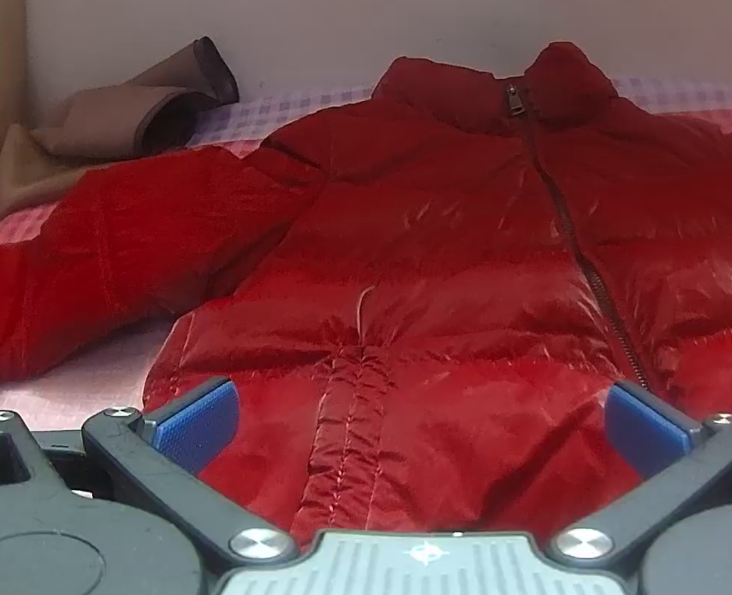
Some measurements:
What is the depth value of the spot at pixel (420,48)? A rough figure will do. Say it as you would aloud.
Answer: sixty-two centimetres
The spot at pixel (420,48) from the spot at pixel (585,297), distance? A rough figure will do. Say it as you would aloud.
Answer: forty-seven centimetres
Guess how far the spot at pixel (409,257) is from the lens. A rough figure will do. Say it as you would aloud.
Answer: thirty-three centimetres
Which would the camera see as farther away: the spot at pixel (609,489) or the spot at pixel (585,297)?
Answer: the spot at pixel (585,297)
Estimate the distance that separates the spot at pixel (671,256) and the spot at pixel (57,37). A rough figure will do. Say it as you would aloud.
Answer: eighty-four centimetres
